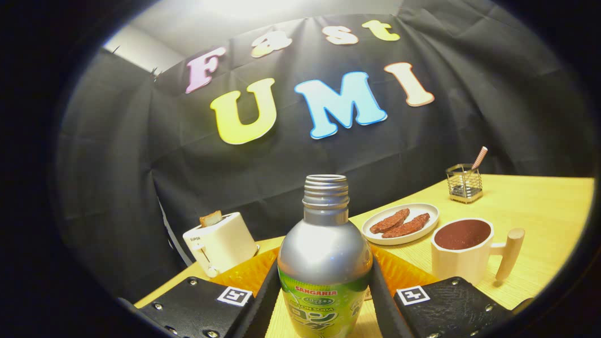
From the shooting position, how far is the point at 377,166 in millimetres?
672

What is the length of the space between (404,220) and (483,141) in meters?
0.72

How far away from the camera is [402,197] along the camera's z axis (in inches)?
25.82

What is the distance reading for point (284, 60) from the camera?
742mm

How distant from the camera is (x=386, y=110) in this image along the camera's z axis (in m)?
0.68

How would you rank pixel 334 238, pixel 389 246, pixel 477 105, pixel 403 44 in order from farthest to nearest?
pixel 403 44 > pixel 477 105 > pixel 389 246 > pixel 334 238

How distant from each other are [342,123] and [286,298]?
690 mm

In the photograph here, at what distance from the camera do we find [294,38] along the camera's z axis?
0.75 metres

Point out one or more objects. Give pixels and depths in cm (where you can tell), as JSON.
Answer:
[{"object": "bottle", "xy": [325, 263], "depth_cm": 8.8}, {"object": "cup", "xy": [464, 255], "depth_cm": 11.1}, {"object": "small holder", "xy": [464, 183], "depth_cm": 35.5}, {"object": "coaster", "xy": [367, 294]}, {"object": "plate", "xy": [424, 214], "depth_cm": 37.5}, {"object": "table", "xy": [535, 218]}]

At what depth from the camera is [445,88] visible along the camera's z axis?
2.113 ft

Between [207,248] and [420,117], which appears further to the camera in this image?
[420,117]

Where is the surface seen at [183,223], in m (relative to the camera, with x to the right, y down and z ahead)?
(-0.588, 0.295, 0.743)

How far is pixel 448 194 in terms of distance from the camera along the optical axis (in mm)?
454

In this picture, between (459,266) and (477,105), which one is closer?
(459,266)

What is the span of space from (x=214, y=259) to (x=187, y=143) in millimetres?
633

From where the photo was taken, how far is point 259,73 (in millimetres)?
750

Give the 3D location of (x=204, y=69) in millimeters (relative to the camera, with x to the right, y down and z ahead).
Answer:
(-567, -635, 794)

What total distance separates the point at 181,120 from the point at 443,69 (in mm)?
1387
